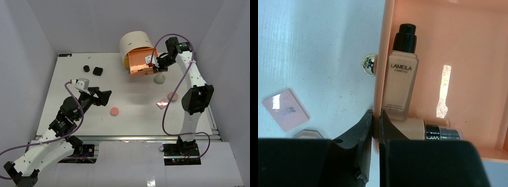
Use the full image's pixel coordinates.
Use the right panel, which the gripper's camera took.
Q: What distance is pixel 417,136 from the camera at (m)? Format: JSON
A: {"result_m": 0.157}
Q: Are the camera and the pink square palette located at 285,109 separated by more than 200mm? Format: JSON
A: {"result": true}
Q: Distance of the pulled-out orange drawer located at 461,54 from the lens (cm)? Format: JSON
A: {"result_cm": 16.6}
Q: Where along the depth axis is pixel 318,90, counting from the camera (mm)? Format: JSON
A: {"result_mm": 314}
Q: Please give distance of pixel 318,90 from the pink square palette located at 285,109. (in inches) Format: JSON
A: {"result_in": 2.8}
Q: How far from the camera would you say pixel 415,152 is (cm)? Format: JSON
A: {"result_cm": 3.2}
